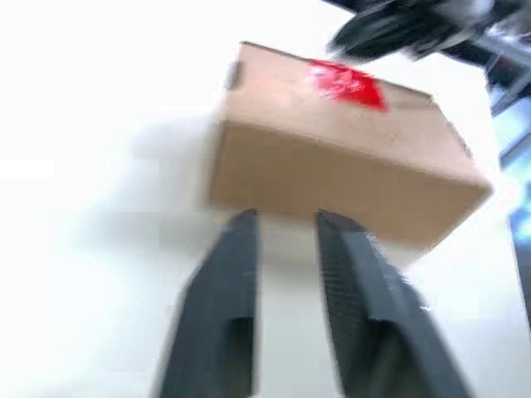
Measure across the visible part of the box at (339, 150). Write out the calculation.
True size ≈ 13.9 cm
Edges: (220, 120), (489, 188)
Size in the image = √((489 - 220)² + (188 - 120)²) = 277 px
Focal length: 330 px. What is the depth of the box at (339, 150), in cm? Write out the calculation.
Distance = focal length · true size / size in the image = 330 · 13.9 / 277 = 16.6 cm
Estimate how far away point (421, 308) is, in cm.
6.0
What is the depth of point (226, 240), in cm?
7.4
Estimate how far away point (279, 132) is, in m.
0.149
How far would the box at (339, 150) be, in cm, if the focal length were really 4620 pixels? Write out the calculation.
Distance = focal length · true size / size in the image = 4620 · 13.9 / 277 = 231.8 cm
